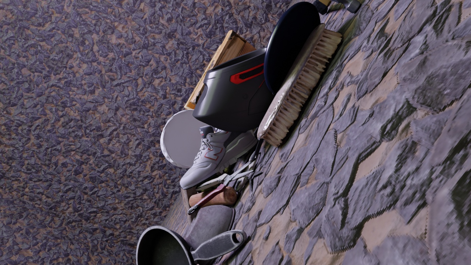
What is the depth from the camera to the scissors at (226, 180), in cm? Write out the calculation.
Edge pixels: (188, 214), (254, 160)
Physical size parallel to the image plane ≈ 20.3 cm
Size in the image = √((254 - 188)² + (214 - 160)²) = 85 px
Focal length ≈ 340 px
Depth = focal length × physical size / size in the image = 340 × 20.3 / 85 = 81.2 cm
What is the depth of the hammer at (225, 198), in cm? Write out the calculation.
Edge pixels: (183, 207), (234, 190)
Physical size parallel to the image plane ≈ 14.6 cm
Size in the image = √((234 - 183)² + (207 - 190)²) = 54 px
Depth = focal length × physical size / size in the image = 340 × 14.6 / 54 = 91.9 cm
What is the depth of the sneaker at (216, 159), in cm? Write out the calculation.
Edge pixels: (179, 182), (257, 140)
Physical size parallel to the image plane ≈ 23.5 cm
Size in the image = √((257 - 179)² + (182 - 140)²) = 89 px
Depth = focal length × physical size / size in the image = 340 × 23.5 / 89 = 89.8 cm
